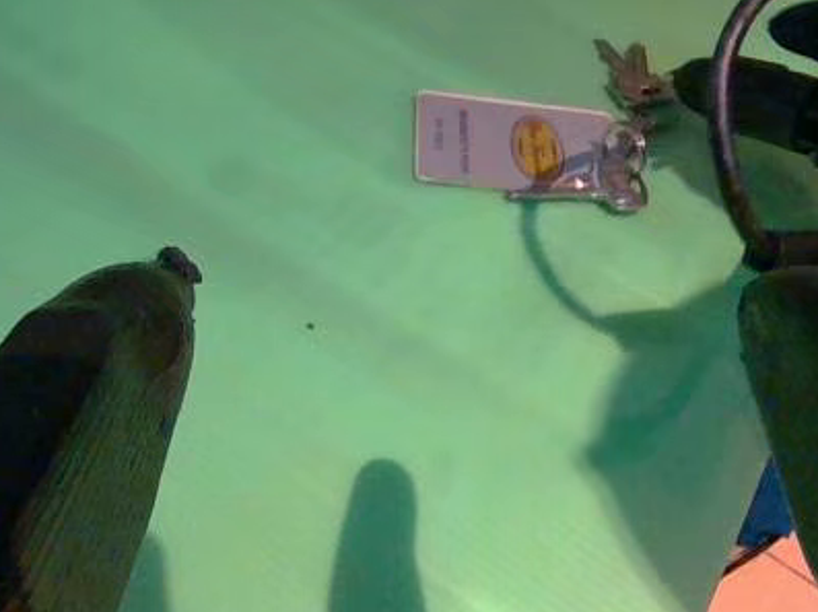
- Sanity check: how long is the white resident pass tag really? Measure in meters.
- 0.069 meters.
